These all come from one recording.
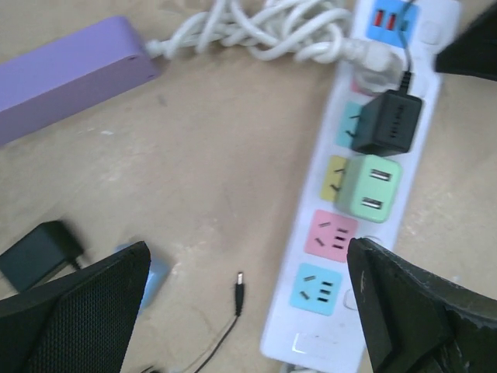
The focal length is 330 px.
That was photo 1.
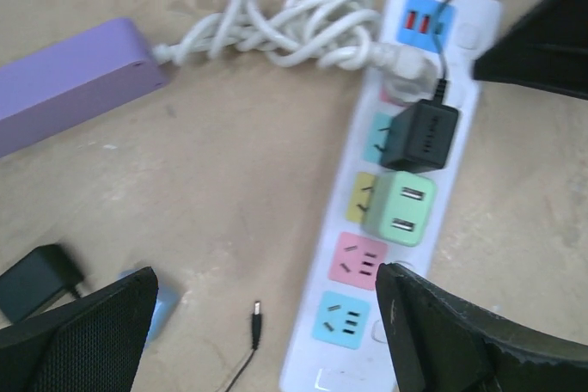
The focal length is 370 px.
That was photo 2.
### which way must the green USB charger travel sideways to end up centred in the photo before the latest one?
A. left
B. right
A. left

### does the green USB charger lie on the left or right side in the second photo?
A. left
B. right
B. right

